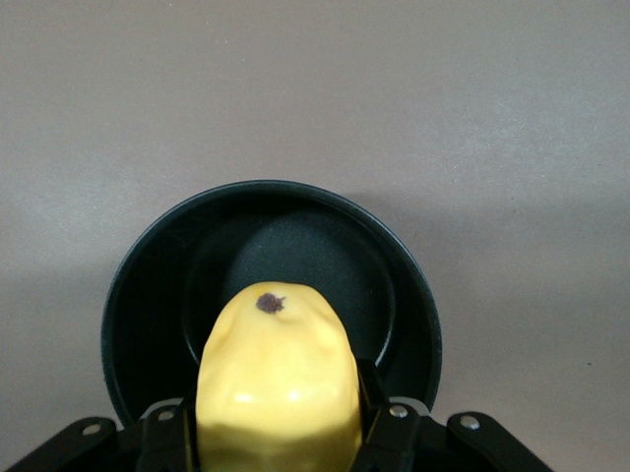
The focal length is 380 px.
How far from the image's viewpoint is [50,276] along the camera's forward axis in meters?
0.278

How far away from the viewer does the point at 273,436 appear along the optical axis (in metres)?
0.113

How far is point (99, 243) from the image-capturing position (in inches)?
10.82

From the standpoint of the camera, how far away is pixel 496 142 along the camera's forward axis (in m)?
0.257

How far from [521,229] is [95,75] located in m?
0.317

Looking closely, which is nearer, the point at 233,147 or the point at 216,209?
the point at 216,209

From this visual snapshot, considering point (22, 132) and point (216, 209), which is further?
point (22, 132)

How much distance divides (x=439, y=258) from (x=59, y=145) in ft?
0.925

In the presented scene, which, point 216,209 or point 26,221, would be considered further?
point 26,221

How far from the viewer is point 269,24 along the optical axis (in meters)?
0.259

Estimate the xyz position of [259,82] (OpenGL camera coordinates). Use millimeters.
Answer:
(-40, 107, -262)

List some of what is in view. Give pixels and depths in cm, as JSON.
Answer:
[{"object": "potato", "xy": [277, 394], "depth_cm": 11.5}]

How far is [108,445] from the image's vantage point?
10.2 centimetres

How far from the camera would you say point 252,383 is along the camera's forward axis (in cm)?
11.6

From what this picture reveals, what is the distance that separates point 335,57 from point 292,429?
9.16 inches

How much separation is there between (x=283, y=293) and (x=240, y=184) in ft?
0.210

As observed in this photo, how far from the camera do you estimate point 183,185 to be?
269 mm

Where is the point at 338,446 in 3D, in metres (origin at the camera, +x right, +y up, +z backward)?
(0.007, -0.066, -0.120)
